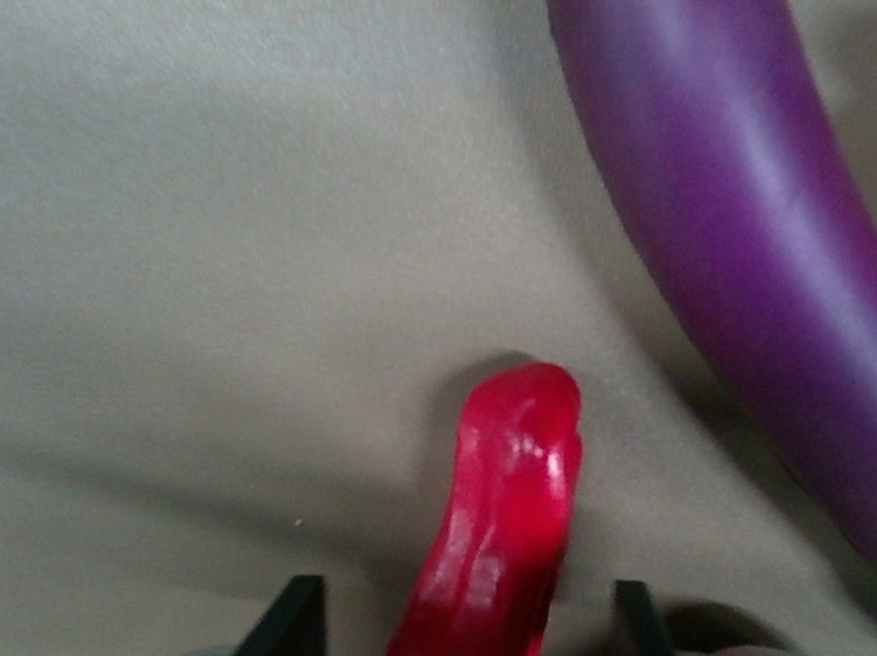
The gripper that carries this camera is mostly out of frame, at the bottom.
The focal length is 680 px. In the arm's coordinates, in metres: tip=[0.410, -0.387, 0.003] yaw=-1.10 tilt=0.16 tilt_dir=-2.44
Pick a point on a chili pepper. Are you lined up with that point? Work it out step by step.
Chili pepper: pixel (480, 616)
Spot straight below the gripper: (468, 634)
Offset right in the picture ≈ 0.003 m
Offset up in the picture ≈ 0.020 m
Picture right, in the arm's axes = (cos(yaw), sin(yaw)) = (cos(-1.10), sin(-1.10)) = (0.454, -0.891)
Picture up, in the arm's axes = (-sin(yaw), cos(yaw)) = (0.891, 0.454)
Move = offset right × picture right + offset up × picture up = 0.003 × (0.454, -0.891) + 0.020 × (0.891, 0.454) = (0.019, 0.006) m
New position = tip + move = (0.410, -0.387) + (0.019, 0.006) = (0.429, -0.381) m
Distance to move = √(0.019² + 0.006²) = 0.01992 m
Lined up (within 0.02 m)? 0.01992 < 0.02, so yes
